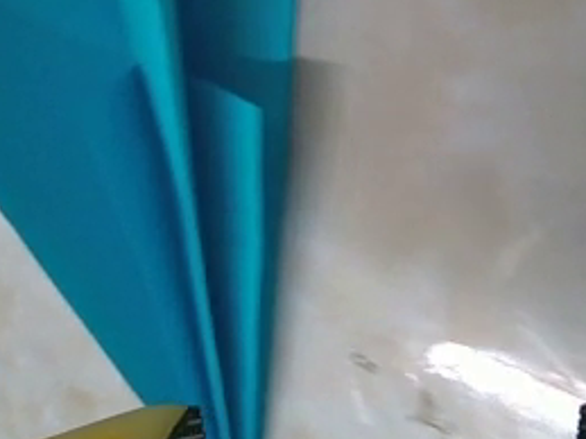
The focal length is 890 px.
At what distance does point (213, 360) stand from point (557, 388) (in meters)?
0.064

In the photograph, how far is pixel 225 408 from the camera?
6.78 inches

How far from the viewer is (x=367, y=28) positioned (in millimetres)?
148

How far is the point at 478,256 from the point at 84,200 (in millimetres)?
72

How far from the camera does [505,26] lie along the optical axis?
13.1 centimetres

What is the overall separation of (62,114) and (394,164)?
0.060m

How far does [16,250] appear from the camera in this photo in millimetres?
227

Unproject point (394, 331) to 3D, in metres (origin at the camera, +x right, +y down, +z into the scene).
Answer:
(0.018, 0.019, 0.153)

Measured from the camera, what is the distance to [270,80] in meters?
0.161

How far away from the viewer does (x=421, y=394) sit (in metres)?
0.151

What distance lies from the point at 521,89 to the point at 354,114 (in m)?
0.032

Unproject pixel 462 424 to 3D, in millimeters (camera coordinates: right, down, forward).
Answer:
(28, 33, 146)

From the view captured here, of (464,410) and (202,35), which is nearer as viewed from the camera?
(464,410)

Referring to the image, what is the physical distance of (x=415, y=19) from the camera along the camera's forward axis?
0.465ft

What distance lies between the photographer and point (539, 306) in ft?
0.440

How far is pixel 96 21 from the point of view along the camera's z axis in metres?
0.161

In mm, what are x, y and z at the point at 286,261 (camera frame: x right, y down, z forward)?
(-1, 7, 168)

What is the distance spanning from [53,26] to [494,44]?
0.078 meters

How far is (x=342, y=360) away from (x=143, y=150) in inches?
2.04

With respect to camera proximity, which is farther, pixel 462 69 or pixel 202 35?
pixel 202 35
